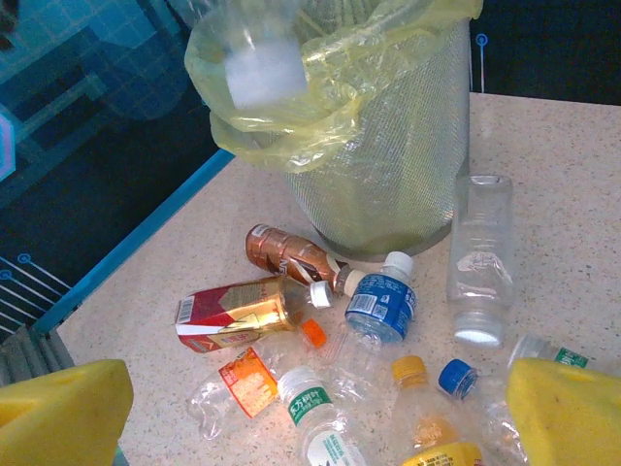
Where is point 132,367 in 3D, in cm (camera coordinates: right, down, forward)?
(-24.2, 17.6, 50.9)

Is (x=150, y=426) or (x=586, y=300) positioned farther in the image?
(x=150, y=426)

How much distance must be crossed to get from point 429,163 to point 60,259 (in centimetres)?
65.0

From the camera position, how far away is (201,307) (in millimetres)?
439

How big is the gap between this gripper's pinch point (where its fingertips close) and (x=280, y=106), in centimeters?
22.9

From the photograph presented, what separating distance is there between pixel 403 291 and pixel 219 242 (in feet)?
1.101

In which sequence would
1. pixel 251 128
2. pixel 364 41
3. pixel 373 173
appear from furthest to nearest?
pixel 373 173, pixel 251 128, pixel 364 41

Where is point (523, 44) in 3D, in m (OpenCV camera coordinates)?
(0.287, -0.261, 0.509)

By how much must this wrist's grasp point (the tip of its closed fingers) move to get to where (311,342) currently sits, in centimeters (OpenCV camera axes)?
(-0.1, 7.8, 31.4)

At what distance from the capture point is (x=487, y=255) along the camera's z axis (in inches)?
12.95

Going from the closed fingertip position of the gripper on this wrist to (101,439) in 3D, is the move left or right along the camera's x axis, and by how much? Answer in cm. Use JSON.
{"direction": "left", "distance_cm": 4.7}

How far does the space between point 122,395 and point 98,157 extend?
68.0 cm

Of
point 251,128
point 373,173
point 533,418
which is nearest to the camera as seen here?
point 533,418

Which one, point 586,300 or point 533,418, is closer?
point 533,418

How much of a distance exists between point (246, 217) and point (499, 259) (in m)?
0.400

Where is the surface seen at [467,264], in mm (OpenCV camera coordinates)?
(135, 24, 331)

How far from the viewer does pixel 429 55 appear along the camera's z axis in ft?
0.918

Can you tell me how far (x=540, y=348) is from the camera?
0.302 meters

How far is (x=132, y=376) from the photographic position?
499mm

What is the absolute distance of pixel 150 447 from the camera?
1.391 ft

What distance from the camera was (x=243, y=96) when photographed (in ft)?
0.915

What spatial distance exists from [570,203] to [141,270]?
62.4cm

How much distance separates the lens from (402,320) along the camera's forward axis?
36.3cm

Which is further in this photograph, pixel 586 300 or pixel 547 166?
pixel 547 166

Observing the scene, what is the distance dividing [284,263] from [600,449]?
0.403 m

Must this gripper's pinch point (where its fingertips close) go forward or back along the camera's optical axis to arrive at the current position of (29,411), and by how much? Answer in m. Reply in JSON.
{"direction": "back", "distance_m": 0.027}

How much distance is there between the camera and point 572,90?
0.510m
